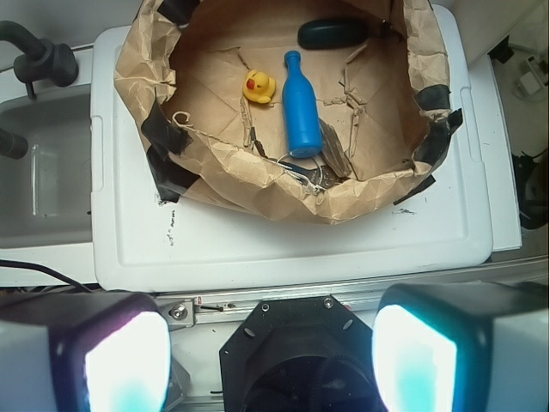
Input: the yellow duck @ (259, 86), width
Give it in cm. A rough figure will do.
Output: Around 3 cm
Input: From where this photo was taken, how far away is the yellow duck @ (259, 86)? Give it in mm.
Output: Around 304 mm
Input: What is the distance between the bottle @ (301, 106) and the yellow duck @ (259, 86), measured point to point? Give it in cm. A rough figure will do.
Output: Around 5 cm
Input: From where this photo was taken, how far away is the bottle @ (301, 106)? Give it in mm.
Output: Around 291 mm
